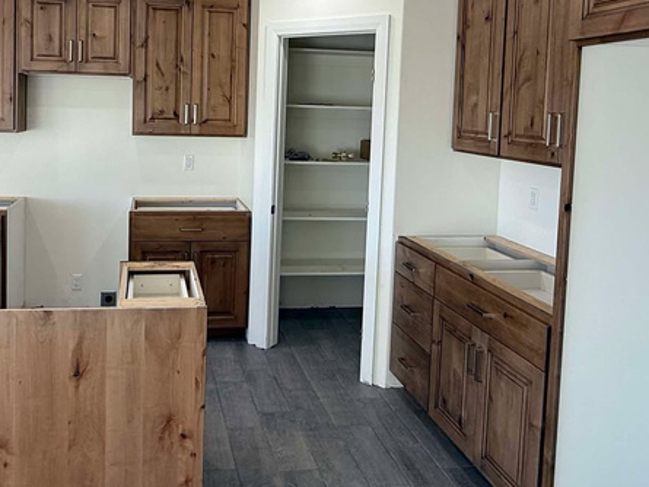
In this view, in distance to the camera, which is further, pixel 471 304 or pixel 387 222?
pixel 387 222

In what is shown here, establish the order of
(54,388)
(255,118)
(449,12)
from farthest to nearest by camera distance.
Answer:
(255,118) → (449,12) → (54,388)

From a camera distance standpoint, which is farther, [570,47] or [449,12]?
[449,12]

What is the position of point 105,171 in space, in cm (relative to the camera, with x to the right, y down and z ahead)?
(-162, -54, 420)

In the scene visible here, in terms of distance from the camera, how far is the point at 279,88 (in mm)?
3688

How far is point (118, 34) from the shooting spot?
3707 millimetres

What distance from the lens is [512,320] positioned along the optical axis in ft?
8.33

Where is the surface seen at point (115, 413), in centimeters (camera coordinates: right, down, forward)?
(-75, 58, 216)

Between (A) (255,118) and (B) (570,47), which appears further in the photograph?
(A) (255,118)

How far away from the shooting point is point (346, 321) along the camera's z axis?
4.76 m

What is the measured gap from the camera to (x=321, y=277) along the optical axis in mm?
4898

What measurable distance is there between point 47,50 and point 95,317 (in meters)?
2.40

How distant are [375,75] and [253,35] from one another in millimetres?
1051

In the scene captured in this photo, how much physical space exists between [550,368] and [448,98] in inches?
66.1

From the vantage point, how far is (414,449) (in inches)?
123

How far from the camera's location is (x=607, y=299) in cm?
230

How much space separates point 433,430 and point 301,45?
2672 mm

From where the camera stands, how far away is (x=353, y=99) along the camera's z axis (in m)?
4.53

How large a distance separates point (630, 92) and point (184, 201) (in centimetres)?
299

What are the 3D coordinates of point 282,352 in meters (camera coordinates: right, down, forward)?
(-0.32, 0.67, 4.10)

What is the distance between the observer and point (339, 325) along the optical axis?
467 centimetres

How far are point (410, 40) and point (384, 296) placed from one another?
1462 mm

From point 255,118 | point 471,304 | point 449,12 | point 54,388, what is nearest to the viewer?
point 54,388
